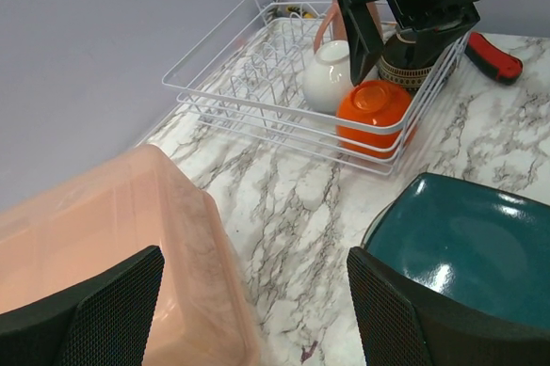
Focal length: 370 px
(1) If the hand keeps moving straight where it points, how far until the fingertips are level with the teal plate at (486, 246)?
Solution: I'd say 12.4 cm.
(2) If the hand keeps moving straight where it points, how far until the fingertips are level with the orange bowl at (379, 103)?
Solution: I'd say 31.2 cm.
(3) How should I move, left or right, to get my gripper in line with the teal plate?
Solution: Right for the teal plate.
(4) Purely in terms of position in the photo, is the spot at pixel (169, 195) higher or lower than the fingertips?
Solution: In the photo, the spot at pixel (169, 195) appears higher than the fingertips.
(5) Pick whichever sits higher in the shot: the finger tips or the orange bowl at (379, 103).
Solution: In the shot, the orange bowl at (379, 103) appears higher than the finger tips.
